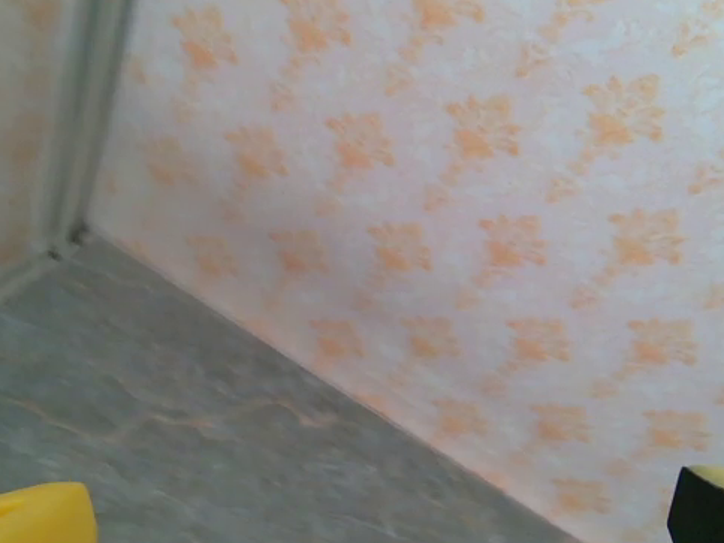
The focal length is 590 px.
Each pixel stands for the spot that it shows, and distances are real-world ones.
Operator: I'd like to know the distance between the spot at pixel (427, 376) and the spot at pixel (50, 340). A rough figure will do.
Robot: 325 mm or so.
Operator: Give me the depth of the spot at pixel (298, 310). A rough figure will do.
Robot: 563 mm from the camera.
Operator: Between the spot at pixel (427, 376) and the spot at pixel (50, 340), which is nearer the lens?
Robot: The spot at pixel (50, 340) is closer to the camera.
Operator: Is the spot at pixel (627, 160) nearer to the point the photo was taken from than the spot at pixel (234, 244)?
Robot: yes
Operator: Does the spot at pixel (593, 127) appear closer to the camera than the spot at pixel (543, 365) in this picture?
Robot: yes
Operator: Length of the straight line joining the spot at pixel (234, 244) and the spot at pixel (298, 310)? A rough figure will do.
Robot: About 86 mm, straight-line.
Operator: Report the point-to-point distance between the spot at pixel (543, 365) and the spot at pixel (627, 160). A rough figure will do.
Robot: Best guess: 192 mm.
